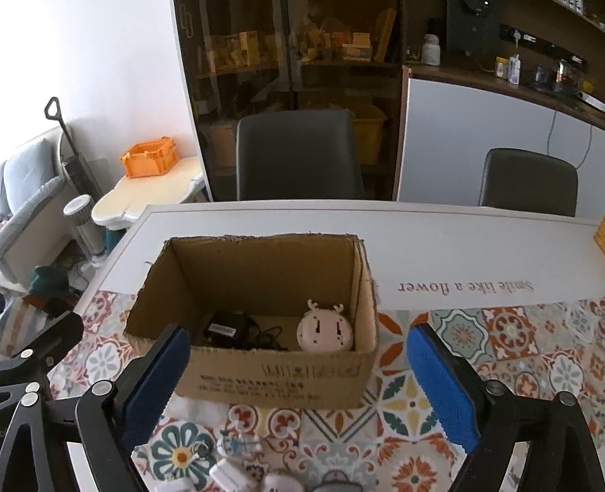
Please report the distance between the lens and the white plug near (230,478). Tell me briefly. In camera coordinates, the white plug near (230,478) has a depth of 217 millimeters.
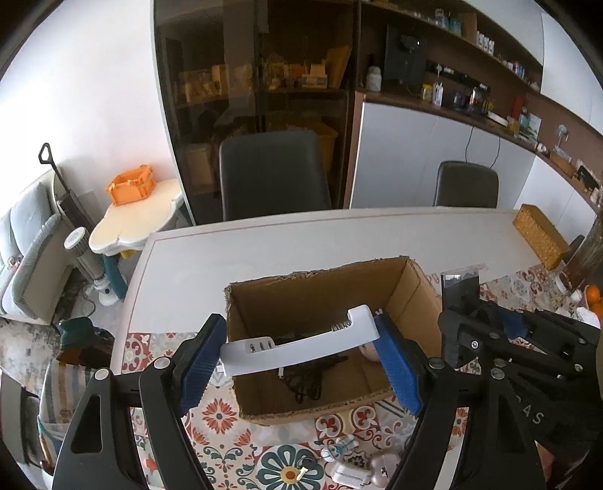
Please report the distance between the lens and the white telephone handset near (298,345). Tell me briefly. In camera coordinates, the white telephone handset near (298,345) has a depth of 107 millimeters.
